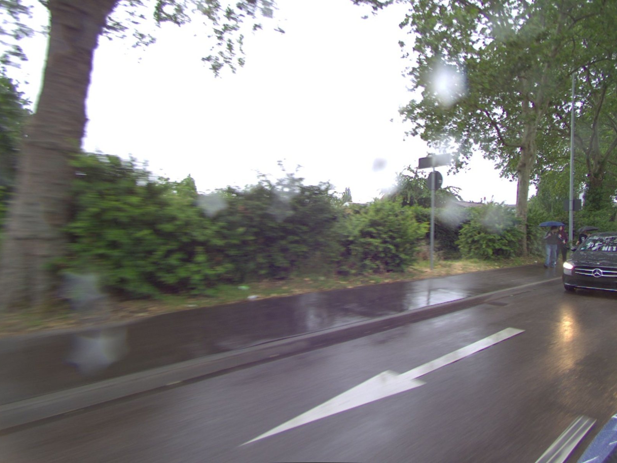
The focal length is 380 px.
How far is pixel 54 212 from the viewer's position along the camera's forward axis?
215 inches

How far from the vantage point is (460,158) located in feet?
70.0

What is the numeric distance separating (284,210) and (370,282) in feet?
9.24

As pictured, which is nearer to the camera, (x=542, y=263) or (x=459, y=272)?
(x=459, y=272)

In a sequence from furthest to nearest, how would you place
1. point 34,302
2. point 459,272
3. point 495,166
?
point 495,166, point 459,272, point 34,302

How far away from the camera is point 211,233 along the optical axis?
6.79 metres

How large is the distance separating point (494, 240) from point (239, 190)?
1061 centimetres

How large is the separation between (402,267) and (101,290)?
23.6 ft

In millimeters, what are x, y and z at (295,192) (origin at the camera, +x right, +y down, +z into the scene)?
(-277, -823, 8467)

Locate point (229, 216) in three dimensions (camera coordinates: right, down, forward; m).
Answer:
(-1.57, -0.29, 7.66)

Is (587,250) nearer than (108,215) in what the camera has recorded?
No

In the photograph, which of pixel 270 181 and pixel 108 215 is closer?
pixel 108 215

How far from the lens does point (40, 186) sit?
5.38 metres

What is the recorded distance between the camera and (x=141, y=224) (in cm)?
602

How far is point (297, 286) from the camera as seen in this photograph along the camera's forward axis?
805 cm

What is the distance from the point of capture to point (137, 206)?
5908 millimetres

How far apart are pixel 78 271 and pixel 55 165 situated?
1.48 metres

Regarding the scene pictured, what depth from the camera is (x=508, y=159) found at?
97.0 ft

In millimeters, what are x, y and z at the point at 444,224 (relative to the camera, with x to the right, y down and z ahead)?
(7652, -364, 21231)

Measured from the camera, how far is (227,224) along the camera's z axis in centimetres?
752

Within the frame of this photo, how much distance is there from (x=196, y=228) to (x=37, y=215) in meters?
2.27

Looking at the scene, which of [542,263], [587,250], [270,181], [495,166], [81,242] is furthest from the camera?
[495,166]

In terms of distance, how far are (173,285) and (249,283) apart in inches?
58.2
